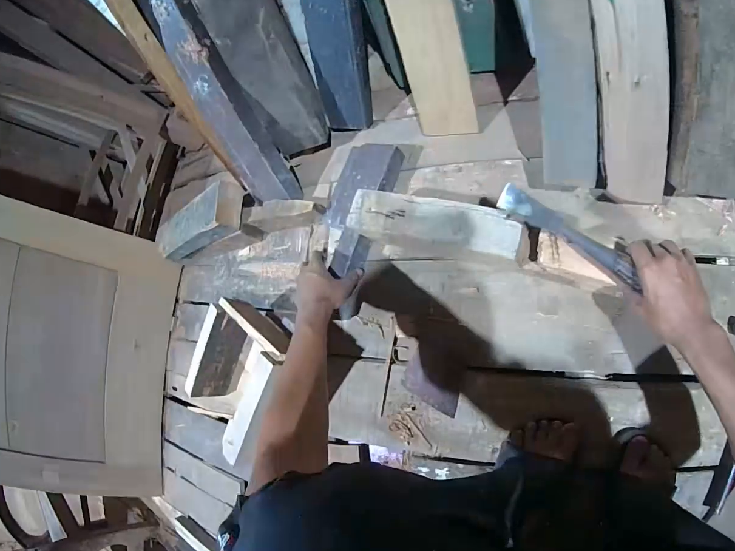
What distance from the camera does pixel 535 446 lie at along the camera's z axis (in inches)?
18.27

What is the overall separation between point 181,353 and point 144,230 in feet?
1.530

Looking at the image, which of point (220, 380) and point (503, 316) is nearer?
point (503, 316)

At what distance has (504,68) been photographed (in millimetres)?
625

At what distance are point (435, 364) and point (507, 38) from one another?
627 millimetres

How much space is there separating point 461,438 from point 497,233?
0.331 m

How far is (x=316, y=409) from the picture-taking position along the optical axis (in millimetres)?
418

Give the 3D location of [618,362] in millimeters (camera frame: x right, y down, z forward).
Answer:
(373, 127, 457)

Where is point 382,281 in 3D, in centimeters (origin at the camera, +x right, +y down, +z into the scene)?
(2.8, 1.1, 68.9)

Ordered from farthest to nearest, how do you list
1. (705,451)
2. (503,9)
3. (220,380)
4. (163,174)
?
1. (163,174)
2. (220,380)
3. (503,9)
4. (705,451)

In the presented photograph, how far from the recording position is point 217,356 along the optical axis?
753 millimetres

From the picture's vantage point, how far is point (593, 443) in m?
0.425

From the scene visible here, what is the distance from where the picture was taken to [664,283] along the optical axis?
11.79 inches

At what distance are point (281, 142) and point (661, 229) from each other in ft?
2.478

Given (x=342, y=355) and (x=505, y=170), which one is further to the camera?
(x=342, y=355)

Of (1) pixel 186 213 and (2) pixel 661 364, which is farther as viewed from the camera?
(1) pixel 186 213

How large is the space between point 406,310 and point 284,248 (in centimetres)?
34.2

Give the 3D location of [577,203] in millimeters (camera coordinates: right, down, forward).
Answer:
(337, -126, 535)

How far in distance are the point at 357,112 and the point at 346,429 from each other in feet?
2.078

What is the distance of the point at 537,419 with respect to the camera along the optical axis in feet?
1.597

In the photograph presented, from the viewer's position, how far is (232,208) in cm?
80.9

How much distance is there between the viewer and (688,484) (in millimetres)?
341

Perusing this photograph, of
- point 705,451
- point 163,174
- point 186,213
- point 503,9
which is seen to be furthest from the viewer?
point 163,174
